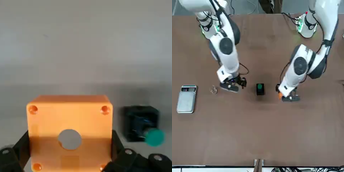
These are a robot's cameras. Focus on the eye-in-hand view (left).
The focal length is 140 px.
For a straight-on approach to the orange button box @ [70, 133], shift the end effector 1.9 cm to the left and 8.5 cm down.
